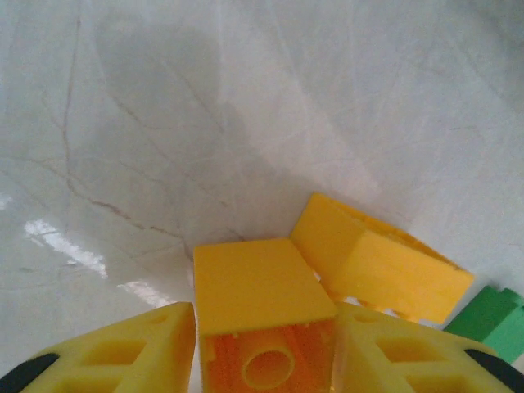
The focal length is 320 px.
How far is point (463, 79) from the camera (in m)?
0.111
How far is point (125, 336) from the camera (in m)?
0.070
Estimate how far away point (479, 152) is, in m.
0.123
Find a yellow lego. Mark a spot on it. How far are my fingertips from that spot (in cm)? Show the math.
Where the fingertips would meet: pixel (260, 319), depth ≈ 9.3 cm
Yellow lego: pixel (368, 261), depth ≈ 8.7 cm
Ahead = object depth − fingertip depth = 8.7 − 9.3 = -0.6 cm
Right of the fingertips ≈ 2.9 cm
Down from the fingertips ≈ -1.8 cm
Total distance = √(ahead² + right² + down²) = √((-0.6)² + 2.9² + (-1.8)²) = 3.5 cm
